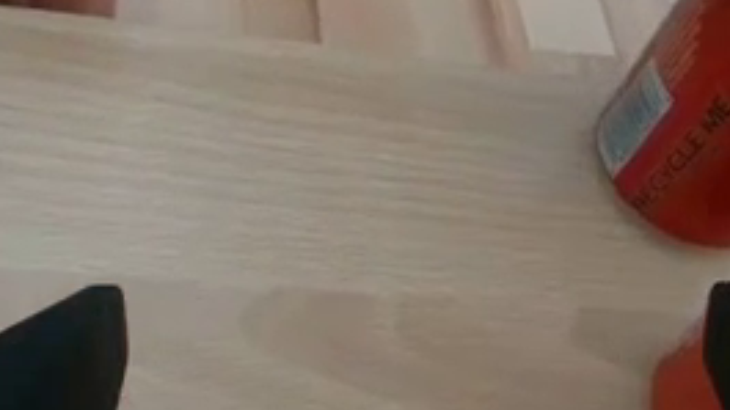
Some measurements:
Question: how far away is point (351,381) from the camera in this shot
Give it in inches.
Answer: It's about 9.7 in away.

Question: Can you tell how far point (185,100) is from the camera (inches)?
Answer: About 11.1 in.

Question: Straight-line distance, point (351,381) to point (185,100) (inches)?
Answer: It comes to 4.1 in.

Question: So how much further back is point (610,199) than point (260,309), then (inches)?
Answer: Point (610,199) is farther by 1.9 in.

